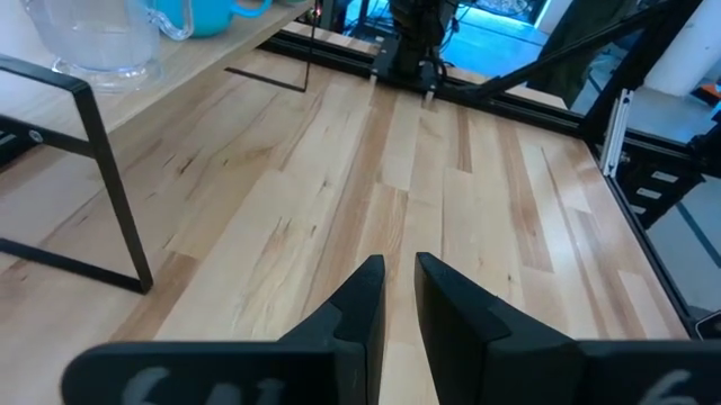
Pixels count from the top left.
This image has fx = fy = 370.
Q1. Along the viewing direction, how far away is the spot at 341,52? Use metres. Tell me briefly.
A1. Maybe 0.702m.

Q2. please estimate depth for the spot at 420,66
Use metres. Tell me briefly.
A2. Roughly 0.671m.

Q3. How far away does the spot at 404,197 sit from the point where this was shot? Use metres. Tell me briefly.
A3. Maybe 0.451m.

